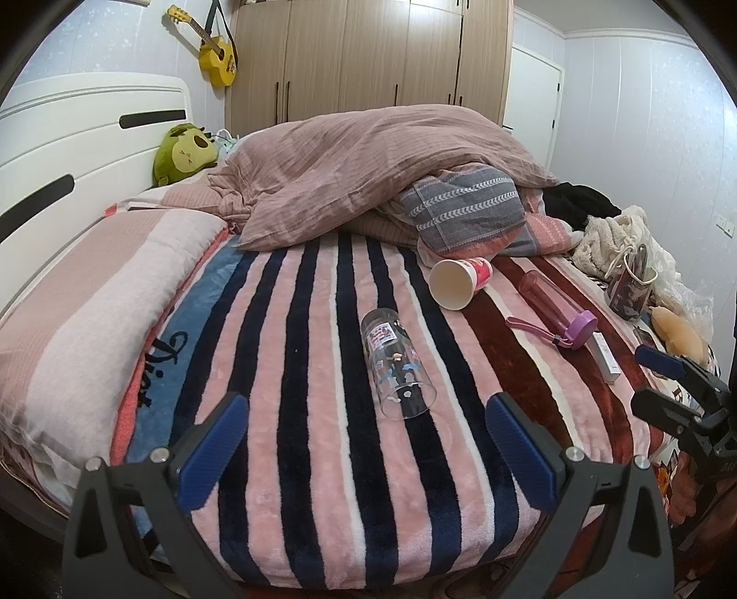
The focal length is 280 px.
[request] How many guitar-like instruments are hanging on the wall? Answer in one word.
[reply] One
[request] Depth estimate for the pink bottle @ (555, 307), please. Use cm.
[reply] 43 cm.
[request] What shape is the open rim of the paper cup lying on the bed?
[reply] round
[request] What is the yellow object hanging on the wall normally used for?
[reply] playing music
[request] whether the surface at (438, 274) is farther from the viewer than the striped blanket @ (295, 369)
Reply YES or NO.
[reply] YES.
